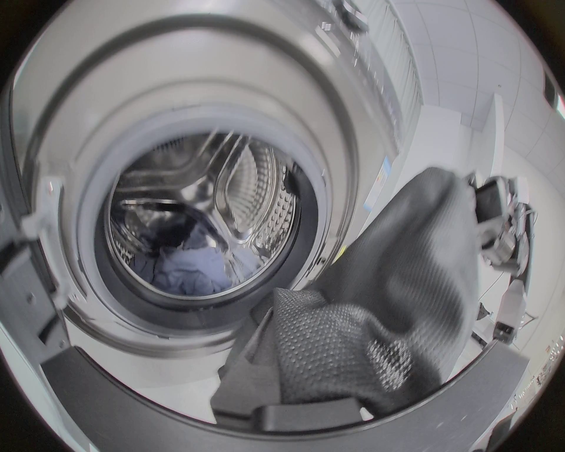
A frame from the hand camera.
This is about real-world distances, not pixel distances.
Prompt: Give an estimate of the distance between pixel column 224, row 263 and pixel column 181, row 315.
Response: About 24.0 cm apart.

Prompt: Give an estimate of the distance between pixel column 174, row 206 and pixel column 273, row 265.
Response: About 30.1 cm apart.

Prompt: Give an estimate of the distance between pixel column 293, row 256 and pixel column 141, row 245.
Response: About 44.8 cm apart.

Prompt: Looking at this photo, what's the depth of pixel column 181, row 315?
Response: It's roughly 21.6 cm from the lens.

